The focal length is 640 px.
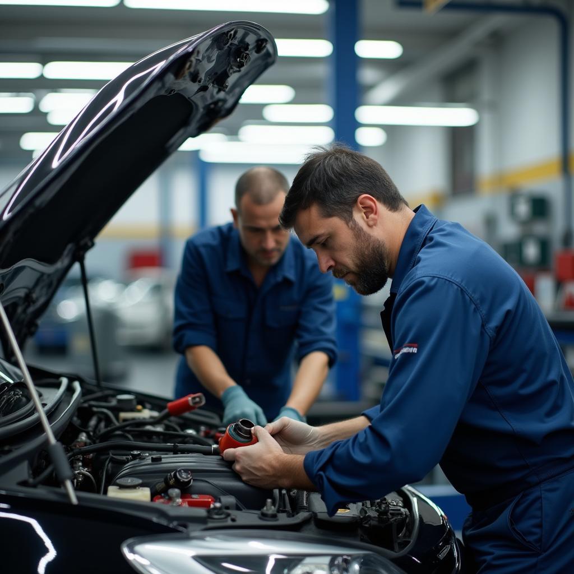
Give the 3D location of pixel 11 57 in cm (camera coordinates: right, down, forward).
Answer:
(-327, -273, 766)

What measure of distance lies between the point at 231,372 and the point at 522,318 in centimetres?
136

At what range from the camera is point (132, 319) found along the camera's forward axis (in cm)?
1004

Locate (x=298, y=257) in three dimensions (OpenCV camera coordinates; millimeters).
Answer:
(43, -110, 2408)

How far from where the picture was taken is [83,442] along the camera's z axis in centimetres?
160

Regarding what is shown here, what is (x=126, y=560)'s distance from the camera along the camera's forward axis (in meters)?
1.03

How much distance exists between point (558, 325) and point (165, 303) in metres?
7.09

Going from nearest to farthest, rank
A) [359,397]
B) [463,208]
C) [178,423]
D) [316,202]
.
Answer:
[316,202] → [178,423] → [359,397] → [463,208]

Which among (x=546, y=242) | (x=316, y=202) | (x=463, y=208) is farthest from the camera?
(x=463, y=208)

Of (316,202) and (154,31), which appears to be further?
(154,31)

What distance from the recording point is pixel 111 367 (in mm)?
7375

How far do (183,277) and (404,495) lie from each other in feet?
3.79

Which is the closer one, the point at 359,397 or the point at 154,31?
the point at 359,397

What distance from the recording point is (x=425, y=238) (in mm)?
1350

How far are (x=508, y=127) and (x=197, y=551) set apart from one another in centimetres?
908

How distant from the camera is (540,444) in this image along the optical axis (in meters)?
1.23

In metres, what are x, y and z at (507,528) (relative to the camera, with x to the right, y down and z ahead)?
(0.42, 0.46, 1.23)

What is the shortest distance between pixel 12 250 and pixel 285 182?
0.92m

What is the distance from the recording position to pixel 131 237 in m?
18.3

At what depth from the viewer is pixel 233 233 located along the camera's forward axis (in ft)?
7.80

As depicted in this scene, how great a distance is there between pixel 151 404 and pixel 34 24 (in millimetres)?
7256

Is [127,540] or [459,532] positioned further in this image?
[459,532]

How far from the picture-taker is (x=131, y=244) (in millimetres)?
18359
